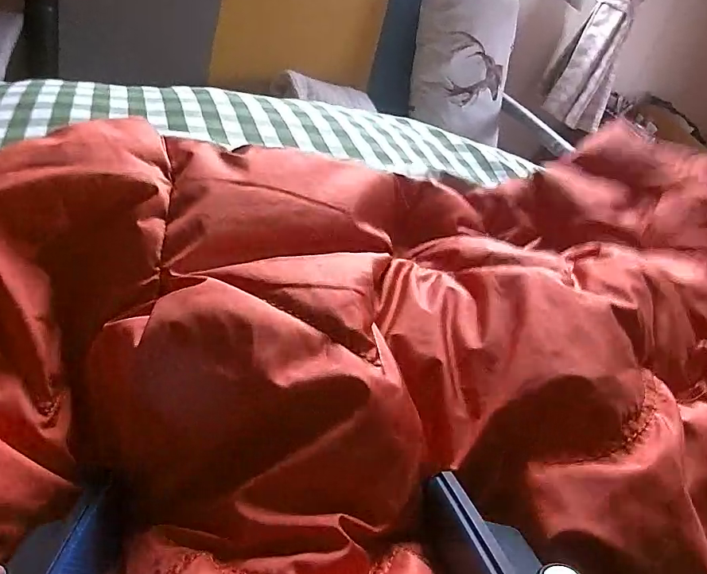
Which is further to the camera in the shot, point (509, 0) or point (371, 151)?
point (509, 0)

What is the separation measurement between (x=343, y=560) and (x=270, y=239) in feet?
0.24

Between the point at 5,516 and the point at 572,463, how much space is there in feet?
0.41

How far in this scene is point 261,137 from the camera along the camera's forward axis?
14.21 inches

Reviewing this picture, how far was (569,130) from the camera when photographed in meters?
1.83

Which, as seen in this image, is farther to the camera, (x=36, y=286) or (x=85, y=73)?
(x=85, y=73)

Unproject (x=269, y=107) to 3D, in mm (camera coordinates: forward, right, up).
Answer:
(412, -69, 160)

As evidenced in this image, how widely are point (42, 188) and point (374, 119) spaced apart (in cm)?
42.9

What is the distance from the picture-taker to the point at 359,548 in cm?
8.6

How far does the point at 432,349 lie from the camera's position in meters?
0.11

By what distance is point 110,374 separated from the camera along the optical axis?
9.2cm

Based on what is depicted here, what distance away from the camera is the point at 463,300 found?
122 mm

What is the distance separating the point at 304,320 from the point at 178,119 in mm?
299

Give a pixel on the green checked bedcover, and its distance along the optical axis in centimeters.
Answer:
(87,108), 30.9 centimeters

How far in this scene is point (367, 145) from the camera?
0.42 m

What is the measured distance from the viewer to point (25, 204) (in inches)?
3.82

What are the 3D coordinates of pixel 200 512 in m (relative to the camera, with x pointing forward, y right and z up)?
(0.085, -0.029, -0.044)

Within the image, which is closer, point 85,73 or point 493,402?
point 493,402
